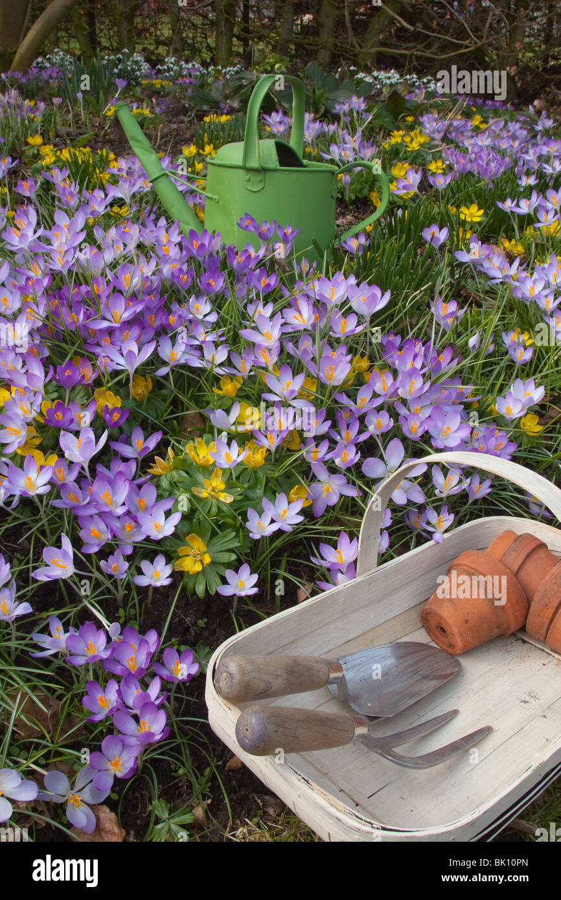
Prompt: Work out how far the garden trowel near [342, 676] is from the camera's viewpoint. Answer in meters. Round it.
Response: 1.00 meters

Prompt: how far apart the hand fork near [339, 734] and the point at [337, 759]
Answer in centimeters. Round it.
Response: 13 centimeters

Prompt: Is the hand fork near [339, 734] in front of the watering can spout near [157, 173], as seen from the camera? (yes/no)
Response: yes

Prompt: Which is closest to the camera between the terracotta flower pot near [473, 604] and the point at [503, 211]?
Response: the terracotta flower pot near [473, 604]

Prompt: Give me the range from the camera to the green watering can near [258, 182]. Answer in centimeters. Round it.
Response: 144 centimeters

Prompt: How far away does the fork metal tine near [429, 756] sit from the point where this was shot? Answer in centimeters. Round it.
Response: 99 centimeters

